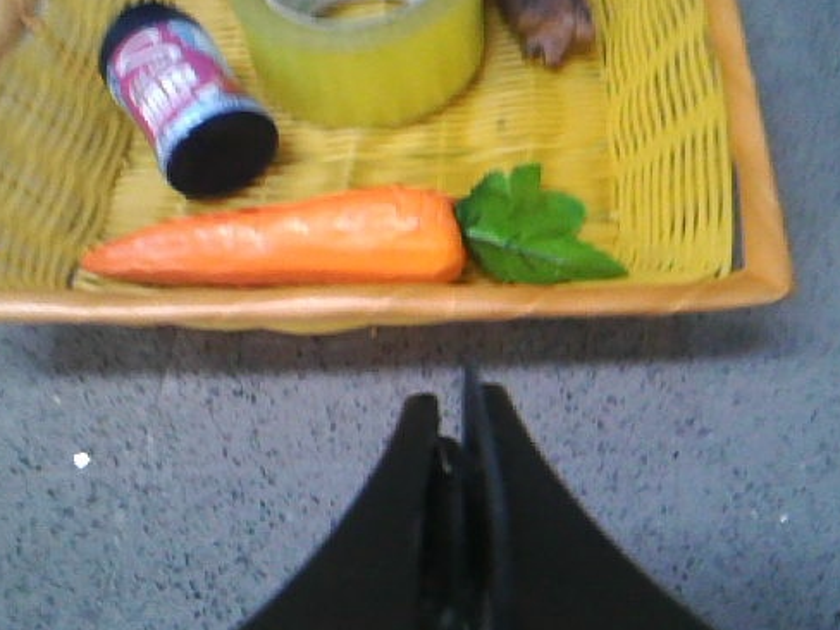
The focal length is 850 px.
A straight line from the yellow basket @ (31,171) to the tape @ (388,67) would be 142 millimeters long.
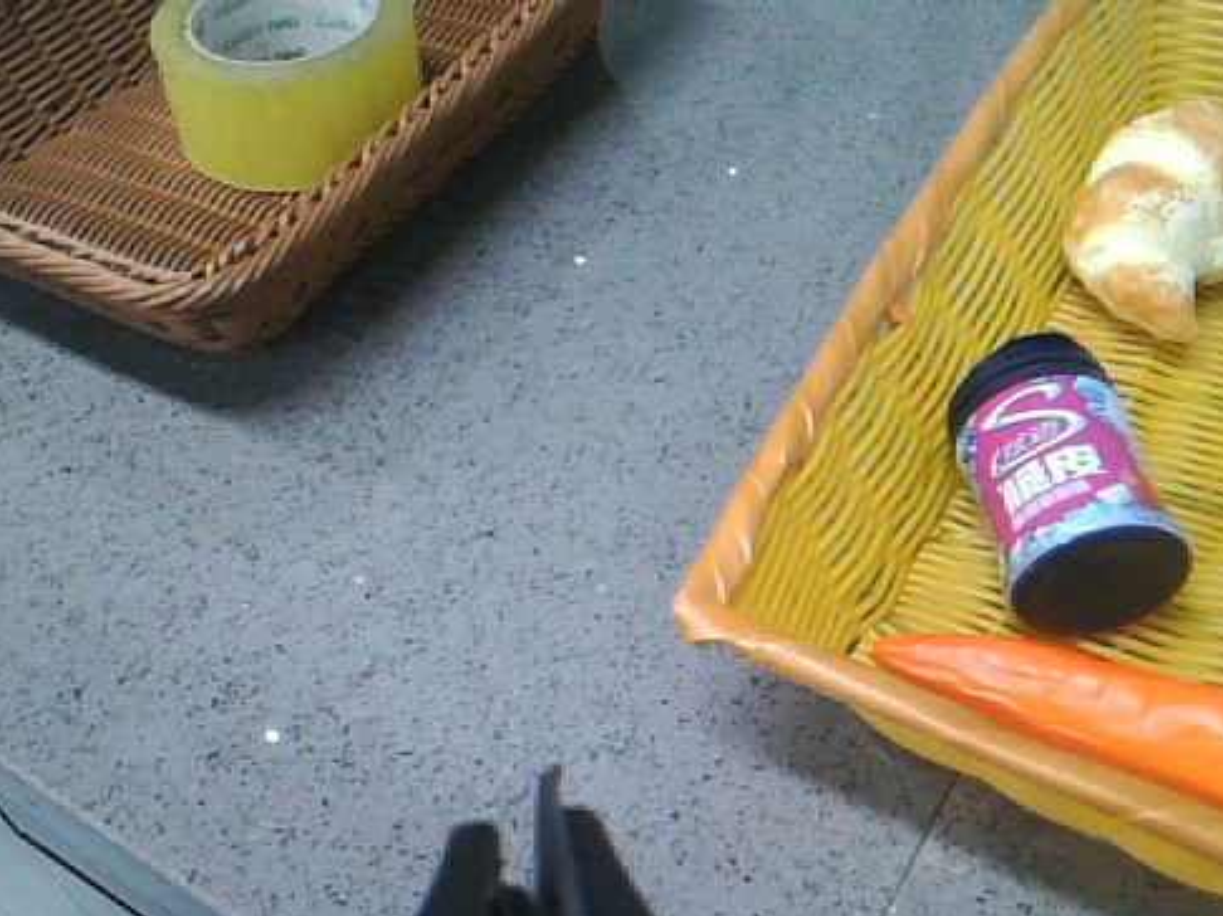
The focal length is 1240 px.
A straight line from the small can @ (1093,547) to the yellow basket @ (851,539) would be 63 millimeters long.
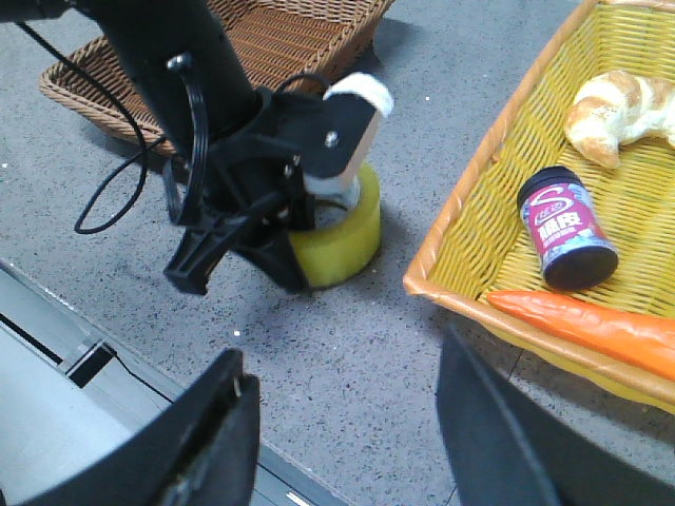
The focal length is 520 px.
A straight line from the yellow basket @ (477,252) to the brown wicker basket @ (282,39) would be 402 millimeters long.
